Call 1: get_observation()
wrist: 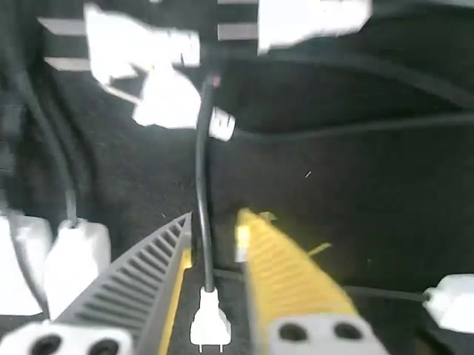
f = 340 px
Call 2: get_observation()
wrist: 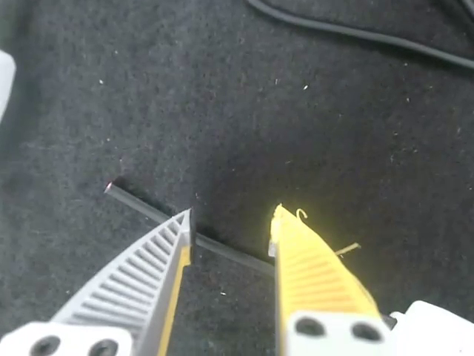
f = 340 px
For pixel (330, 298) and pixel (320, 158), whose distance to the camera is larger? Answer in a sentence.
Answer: Pixel (320, 158) is more distant.
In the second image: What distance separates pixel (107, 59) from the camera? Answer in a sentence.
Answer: The depth is 12.2 cm.
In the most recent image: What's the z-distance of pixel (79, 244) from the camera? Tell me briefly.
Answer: Maybe 13.7 cm.
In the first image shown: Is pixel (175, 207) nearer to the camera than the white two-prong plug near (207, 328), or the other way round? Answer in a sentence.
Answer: Pixel (175, 207) is closer.
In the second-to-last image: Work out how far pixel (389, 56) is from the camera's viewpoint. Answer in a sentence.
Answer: It's roughly 12.7 cm from the lens.
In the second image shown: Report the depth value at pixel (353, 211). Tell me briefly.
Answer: Roughly 14.0 cm from the viewpoint.
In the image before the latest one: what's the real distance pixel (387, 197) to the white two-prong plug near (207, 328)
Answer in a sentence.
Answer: That's roughly 11.7 cm.
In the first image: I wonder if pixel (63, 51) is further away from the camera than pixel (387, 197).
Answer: no
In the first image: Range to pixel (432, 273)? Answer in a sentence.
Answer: It's 18.9 cm away.
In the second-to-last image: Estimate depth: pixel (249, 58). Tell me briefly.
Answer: Close to 12.5 cm.
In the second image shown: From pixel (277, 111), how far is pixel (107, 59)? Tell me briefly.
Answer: Just about 6.5 cm.
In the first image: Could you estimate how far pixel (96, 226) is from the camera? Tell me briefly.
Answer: Roughly 15.7 cm from the viewpoint.
